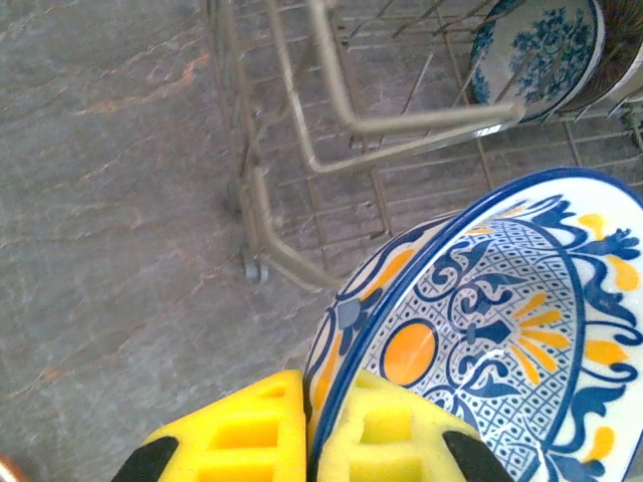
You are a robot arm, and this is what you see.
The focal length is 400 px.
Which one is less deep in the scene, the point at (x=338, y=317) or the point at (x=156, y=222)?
point at (x=338, y=317)
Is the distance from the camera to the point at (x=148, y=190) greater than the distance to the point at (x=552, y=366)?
Yes.
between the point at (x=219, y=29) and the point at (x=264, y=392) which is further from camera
point at (x=219, y=29)
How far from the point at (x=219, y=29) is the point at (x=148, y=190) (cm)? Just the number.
16.6
